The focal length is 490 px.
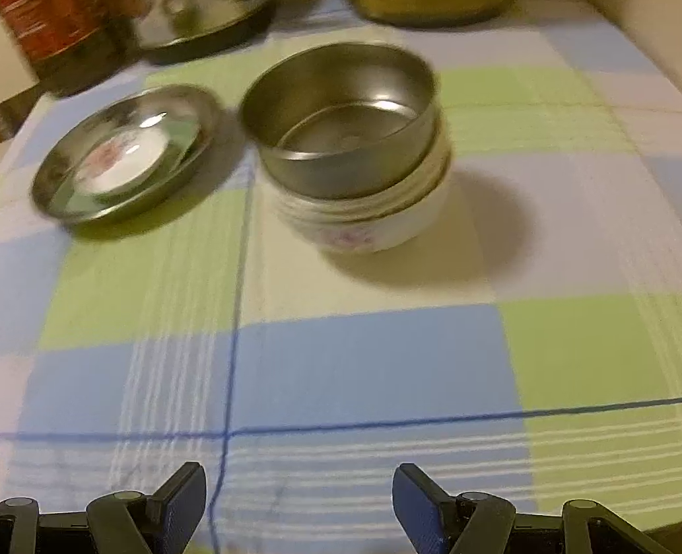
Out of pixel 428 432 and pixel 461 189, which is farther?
pixel 461 189

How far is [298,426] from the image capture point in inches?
10.72

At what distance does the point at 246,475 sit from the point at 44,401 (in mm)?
177

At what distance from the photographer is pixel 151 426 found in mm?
287

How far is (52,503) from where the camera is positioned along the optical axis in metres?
0.259

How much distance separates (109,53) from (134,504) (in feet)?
2.416

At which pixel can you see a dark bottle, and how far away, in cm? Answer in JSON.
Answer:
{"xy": [49, 4], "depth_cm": 52.1}

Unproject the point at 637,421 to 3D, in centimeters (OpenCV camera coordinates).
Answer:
(17.1, 7.4, 23.6)

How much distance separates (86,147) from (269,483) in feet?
1.402

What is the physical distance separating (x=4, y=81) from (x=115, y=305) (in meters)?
1.465

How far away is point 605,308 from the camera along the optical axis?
0.937 feet

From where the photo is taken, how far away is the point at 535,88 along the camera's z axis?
1.460 feet

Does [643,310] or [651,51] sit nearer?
[643,310]

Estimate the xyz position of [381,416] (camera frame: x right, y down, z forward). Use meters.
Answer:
(0.023, 0.077, 0.268)

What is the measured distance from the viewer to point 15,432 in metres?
0.297

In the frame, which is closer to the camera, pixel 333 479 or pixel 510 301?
pixel 333 479

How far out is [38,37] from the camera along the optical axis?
54.8 cm

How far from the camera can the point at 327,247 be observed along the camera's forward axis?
0.991 feet
